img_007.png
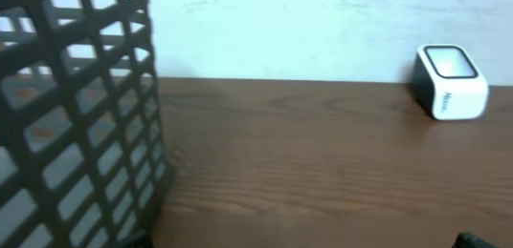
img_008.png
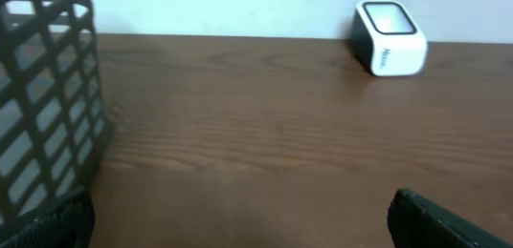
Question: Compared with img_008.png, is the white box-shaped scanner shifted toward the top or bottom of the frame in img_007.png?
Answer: Bottom

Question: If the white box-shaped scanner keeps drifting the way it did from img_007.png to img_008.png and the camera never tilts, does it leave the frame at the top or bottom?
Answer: Top

